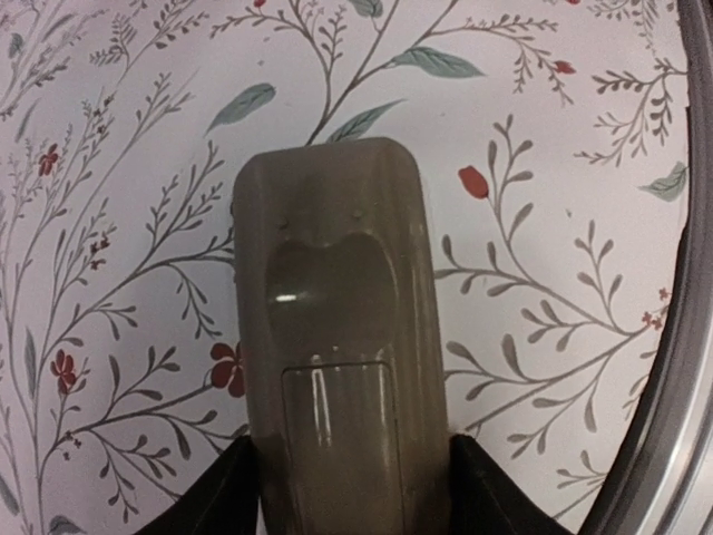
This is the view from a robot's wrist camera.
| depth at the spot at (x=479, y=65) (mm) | 112 |
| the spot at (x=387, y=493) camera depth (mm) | 76 |
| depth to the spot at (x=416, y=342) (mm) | 86 |
